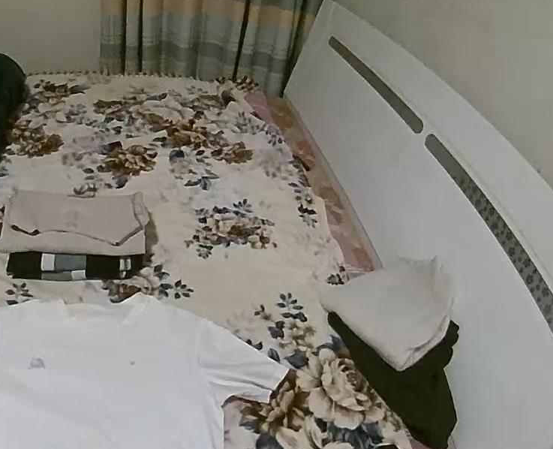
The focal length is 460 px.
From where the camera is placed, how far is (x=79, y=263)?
3.175ft

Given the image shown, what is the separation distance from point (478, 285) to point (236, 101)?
47.68 inches

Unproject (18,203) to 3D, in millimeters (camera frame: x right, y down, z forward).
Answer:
(-606, -70, 976)

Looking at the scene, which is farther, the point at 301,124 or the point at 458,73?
the point at 301,124

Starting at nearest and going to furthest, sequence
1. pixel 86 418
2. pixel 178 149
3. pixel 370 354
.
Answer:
pixel 86 418, pixel 370 354, pixel 178 149

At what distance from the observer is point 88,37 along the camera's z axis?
1880mm

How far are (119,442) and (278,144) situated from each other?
1177 millimetres

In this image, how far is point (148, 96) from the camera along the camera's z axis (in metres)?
1.705

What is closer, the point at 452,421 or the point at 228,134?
the point at 452,421

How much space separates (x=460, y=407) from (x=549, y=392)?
248mm

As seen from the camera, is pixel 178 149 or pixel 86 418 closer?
pixel 86 418

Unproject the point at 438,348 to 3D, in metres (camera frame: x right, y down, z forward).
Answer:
(0.388, 0.266, 0.999)

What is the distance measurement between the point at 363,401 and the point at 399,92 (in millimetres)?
918

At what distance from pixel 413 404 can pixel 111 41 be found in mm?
1818

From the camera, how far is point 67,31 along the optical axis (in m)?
1.827

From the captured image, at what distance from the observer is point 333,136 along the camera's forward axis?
1.688m

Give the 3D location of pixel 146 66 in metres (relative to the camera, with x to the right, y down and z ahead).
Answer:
(-0.551, -0.743, 1.966)

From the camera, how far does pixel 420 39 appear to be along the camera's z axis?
130.2 centimetres

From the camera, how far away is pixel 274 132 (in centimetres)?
169.3

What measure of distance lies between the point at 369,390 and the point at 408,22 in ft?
3.653

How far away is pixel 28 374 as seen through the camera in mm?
742

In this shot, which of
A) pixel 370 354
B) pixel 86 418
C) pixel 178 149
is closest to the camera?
pixel 86 418

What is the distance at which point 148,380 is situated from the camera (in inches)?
32.08
